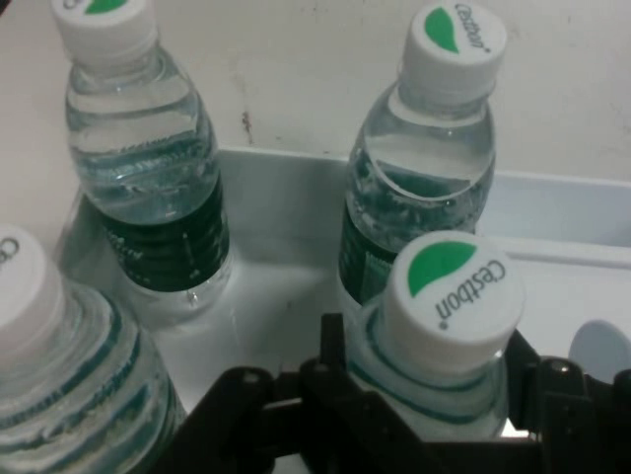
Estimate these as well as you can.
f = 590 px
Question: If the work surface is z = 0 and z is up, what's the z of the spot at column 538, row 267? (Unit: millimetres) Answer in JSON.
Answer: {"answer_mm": 78}

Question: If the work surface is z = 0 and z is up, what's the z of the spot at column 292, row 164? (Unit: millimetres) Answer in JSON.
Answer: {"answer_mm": 75}

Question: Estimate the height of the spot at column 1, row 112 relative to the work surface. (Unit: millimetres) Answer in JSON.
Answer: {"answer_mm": 0}

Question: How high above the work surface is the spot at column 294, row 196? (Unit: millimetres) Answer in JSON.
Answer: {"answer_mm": 48}

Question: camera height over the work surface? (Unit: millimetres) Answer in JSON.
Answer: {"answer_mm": 315}

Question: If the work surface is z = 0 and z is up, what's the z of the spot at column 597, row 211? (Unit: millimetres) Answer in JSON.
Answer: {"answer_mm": 65}

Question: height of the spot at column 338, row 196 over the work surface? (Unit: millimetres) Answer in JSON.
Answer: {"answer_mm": 51}

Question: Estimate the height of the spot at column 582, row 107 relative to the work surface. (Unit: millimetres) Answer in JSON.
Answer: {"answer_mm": 0}

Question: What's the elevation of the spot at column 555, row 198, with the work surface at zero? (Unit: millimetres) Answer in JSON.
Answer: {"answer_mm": 71}

